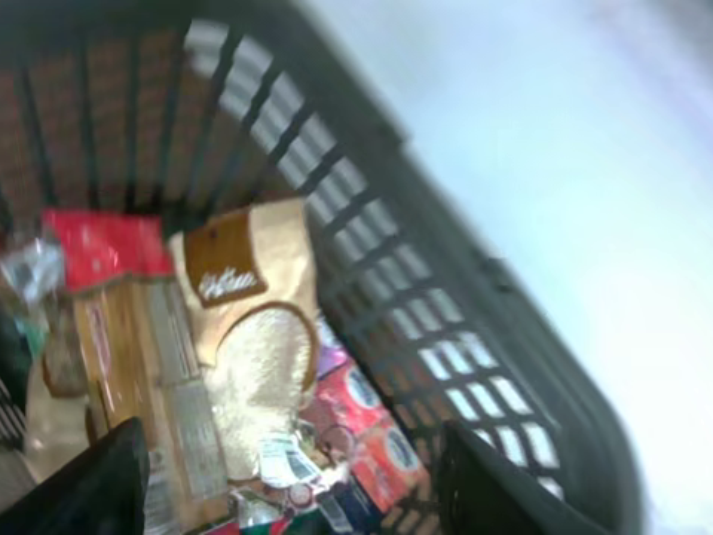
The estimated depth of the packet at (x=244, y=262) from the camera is 35.0 cm.
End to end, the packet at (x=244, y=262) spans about 16.0 cm.
